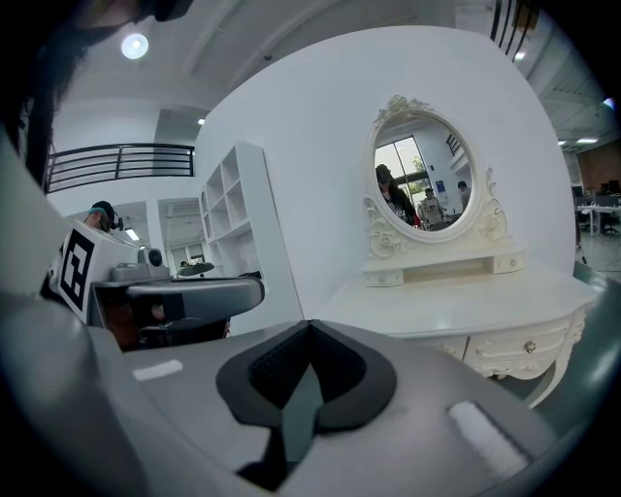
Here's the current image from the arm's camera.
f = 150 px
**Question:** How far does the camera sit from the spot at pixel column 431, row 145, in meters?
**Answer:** about 0.468 meters

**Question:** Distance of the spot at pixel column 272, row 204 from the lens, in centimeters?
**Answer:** about 107.1 centimeters

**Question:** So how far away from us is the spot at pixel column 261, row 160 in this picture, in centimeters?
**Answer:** about 104.2 centimeters

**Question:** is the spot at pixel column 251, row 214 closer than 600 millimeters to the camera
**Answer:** no

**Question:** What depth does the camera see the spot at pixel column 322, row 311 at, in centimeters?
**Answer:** about 55.1 centimeters

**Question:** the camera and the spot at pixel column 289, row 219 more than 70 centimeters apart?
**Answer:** yes

